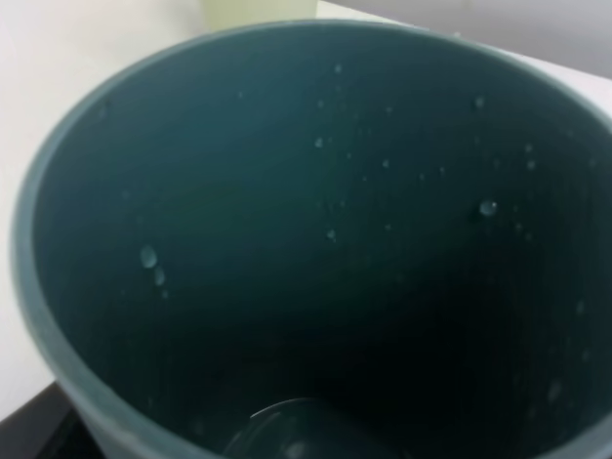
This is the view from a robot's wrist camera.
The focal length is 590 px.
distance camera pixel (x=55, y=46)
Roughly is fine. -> Around 32 centimeters.
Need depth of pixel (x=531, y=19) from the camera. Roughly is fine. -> Around 34 centimeters.
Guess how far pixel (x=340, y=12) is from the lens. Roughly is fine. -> Around 35 centimeters.
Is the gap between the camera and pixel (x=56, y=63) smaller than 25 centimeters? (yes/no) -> No.
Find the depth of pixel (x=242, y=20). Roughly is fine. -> Around 26 centimeters.
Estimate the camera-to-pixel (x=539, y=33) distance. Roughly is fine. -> Around 34 centimeters.
